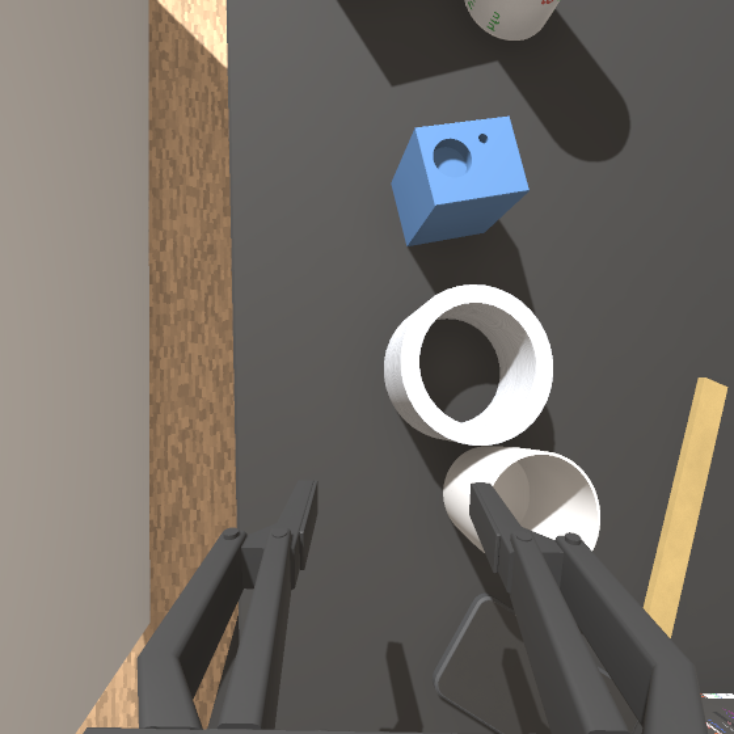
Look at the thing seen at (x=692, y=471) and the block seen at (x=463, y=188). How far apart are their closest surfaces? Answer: 20.9 cm
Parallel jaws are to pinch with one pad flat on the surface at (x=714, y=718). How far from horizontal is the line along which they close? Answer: 0 degrees
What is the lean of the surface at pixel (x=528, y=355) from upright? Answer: 1 degree
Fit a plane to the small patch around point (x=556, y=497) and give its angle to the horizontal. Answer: 87 degrees
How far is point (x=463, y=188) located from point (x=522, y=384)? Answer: 12.8 cm
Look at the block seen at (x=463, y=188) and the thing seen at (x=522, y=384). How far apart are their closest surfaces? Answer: 4.6 cm
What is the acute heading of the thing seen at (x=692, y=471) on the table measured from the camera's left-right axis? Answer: 70 degrees
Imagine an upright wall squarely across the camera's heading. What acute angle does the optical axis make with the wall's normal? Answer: 79 degrees
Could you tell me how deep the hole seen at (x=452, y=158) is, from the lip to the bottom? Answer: 0.8 cm
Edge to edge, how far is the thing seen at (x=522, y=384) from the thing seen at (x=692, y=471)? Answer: 14.7 cm
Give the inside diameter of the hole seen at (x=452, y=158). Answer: 2.4 cm
